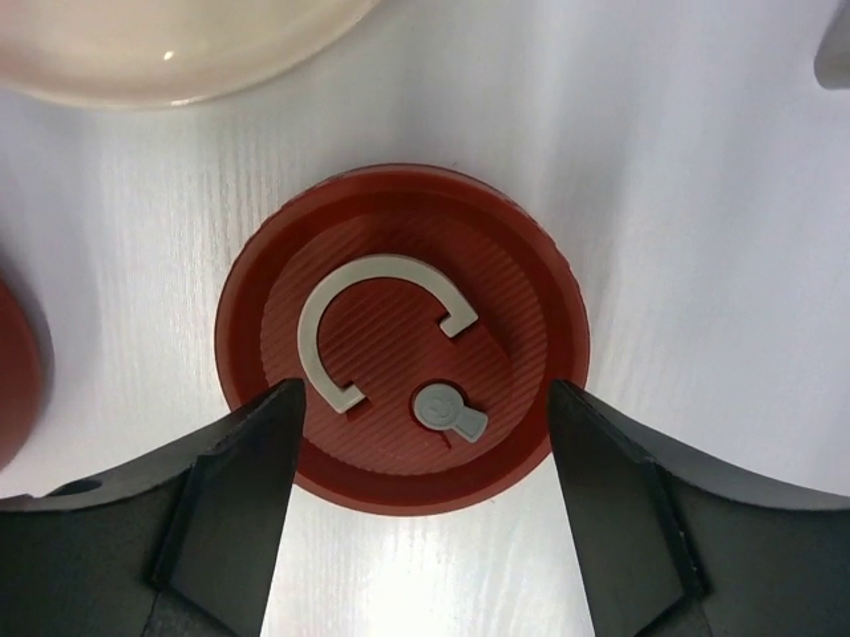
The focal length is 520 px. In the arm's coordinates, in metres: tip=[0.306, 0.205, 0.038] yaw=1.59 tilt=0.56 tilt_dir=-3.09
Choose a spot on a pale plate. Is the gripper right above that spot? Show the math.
Pale plate: pixel (125, 53)
Where the gripper would land: (425, 372)
Offset right in the picture: about -0.079 m
Offset up in the picture: about 0.092 m
Picture right, in the arm's axes = (cos(yaw), sin(yaw)) = (cos(1.59), sin(1.59)) = (-0.019, 1.000)
Picture up, in the arm's axes = (-sin(yaw), cos(yaw)) = (-1.000, -0.019)
Move = offset right * picture right + offset up * picture up = -0.079 * (-0.019, 1.000) + 0.092 * (-1.000, -0.019) = (-0.090, -0.081) m
New position = tip + move = (0.306, 0.205) + (-0.090, -0.081) = (0.216, 0.124) m
Distance to move = sqrt((-0.090)^2 + (-0.081)^2) = 0.121 m
Lined up (within 0.02 m)? 0.121 >= 0.02, so no
